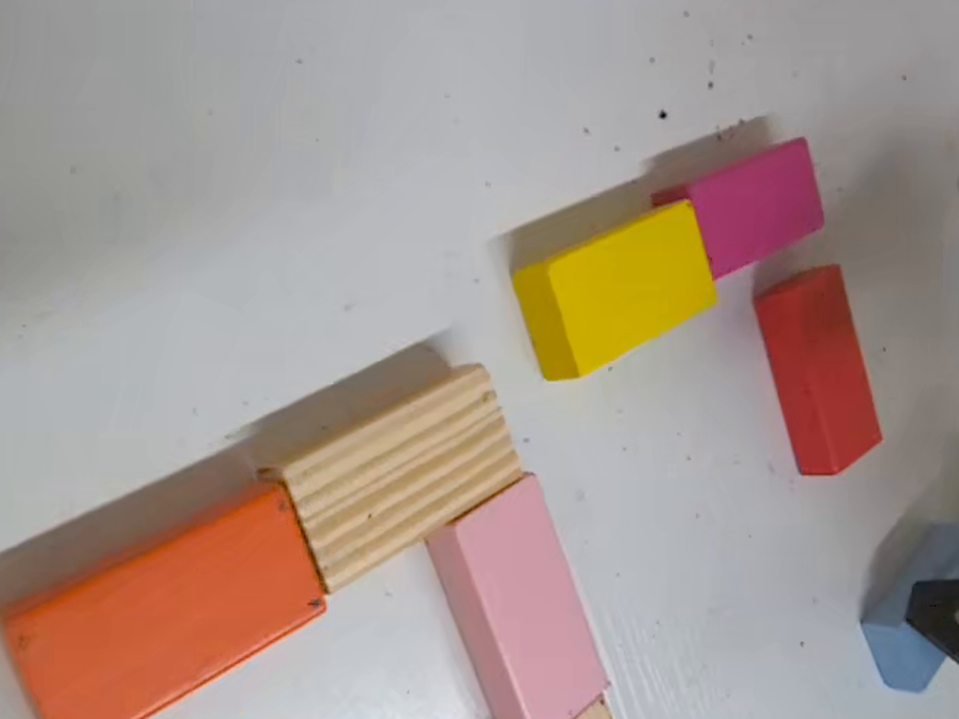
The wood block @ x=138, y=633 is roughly 2.9 cm across.
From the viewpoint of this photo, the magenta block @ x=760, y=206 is 30.1 cm away.
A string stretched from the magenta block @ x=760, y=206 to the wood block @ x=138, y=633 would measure 21.7 cm.
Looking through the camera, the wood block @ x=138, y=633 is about 19.1 cm away.
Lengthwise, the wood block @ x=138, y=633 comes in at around 6.0 cm.
